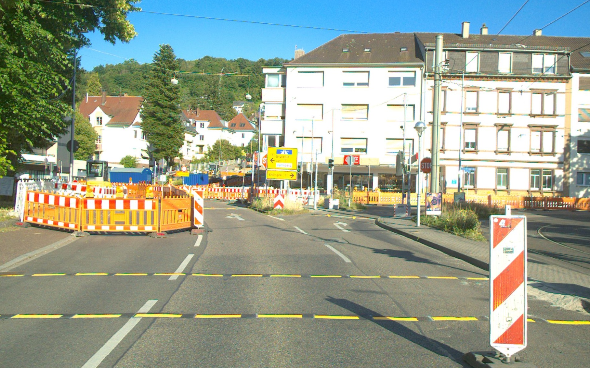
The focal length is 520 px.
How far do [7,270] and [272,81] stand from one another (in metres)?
43.2

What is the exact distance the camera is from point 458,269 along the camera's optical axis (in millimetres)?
9854

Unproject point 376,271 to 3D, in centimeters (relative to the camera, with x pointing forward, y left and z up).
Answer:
(952, -148, -151)

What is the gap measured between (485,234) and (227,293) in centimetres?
1327

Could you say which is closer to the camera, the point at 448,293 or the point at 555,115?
the point at 448,293

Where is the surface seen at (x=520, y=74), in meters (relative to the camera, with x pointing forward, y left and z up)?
(47.34, -20.44, 9.45)

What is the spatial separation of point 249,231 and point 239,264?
714cm

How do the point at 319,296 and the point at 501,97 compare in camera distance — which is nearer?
the point at 319,296

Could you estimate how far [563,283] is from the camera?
8106 millimetres

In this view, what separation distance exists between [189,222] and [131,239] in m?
2.43

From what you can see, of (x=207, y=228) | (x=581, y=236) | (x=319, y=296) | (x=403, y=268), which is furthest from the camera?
(x=581, y=236)

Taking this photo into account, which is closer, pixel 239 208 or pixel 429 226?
pixel 429 226

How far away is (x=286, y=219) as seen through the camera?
22.6 meters

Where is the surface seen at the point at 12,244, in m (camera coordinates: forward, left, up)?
(12.34, 6.60, -1.36)

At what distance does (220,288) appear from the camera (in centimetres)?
783

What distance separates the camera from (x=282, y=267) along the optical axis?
31.7 ft

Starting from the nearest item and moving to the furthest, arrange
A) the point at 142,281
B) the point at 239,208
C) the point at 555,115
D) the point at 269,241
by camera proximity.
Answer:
the point at 142,281 → the point at 269,241 → the point at 239,208 → the point at 555,115

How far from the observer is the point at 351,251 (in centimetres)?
1224

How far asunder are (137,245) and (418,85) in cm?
3936

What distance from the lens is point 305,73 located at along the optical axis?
4984 cm

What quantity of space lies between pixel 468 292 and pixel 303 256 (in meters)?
4.22

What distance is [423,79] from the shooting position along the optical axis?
47.6 meters

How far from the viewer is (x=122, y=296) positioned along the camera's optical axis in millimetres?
7176
